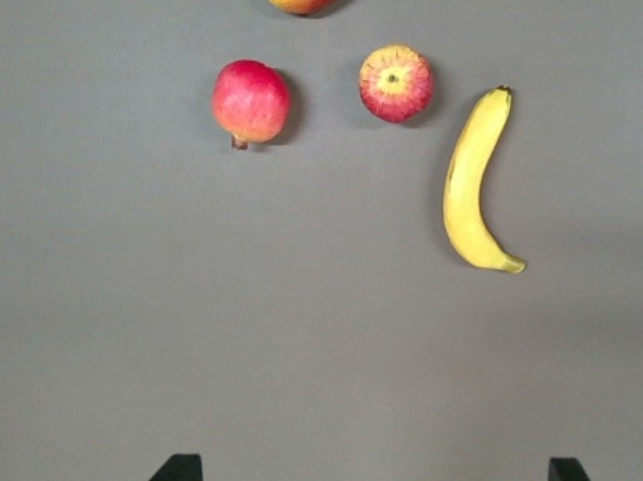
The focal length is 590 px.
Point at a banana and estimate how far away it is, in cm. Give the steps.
Pixel: (475, 179)
Edges: (473, 107), (486, 268)
Size in the image = √((486 − 473)² + (268 − 107)²) = 162 px
True size ≈ 16.5 cm
Distance from the camera = focal length × true size / size in the image = 590 × 16.5 / 162 = 60.1 cm
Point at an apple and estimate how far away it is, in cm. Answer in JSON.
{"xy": [395, 82], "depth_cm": 55.4}
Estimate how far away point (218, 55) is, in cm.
62.1
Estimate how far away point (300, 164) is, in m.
0.64
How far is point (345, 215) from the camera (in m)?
0.65
